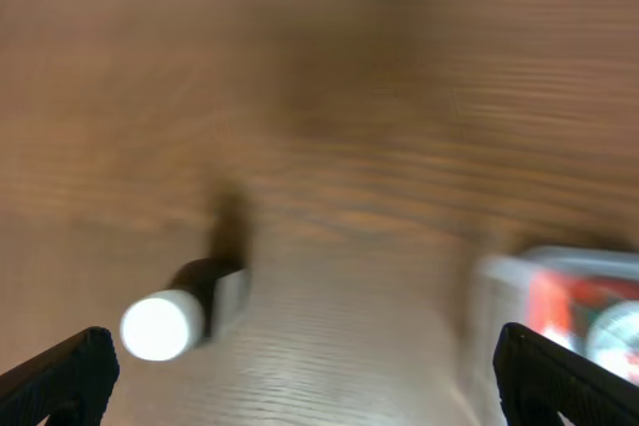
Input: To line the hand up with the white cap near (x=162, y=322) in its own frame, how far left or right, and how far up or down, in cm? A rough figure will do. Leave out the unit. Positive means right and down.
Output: (-6, 6)
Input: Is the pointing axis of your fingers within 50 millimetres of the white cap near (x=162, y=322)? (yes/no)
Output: No
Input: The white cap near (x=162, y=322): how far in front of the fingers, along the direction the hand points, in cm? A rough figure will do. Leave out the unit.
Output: 7
